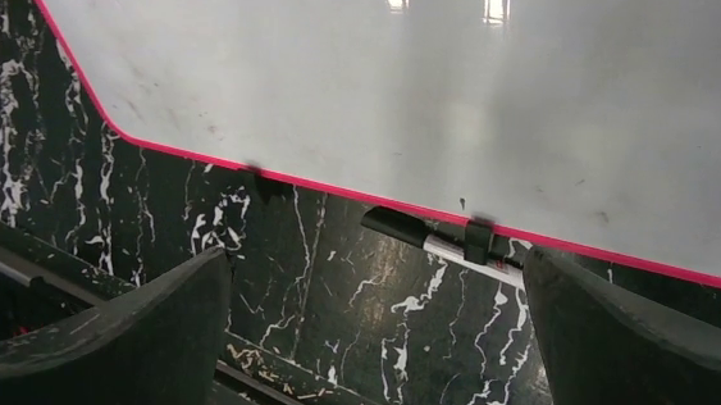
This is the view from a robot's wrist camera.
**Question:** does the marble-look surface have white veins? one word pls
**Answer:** Yes

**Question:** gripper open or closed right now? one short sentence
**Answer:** The gripper is open.

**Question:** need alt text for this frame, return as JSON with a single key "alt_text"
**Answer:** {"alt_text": "Two dark gripper fingers in front of a white board with a pinkish-red edge and a black-capped marker held at its edge, against a black marble-look surface."}

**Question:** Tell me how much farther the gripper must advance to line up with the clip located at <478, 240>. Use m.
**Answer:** 0.067

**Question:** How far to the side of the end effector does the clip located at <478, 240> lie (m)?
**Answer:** right 0.049

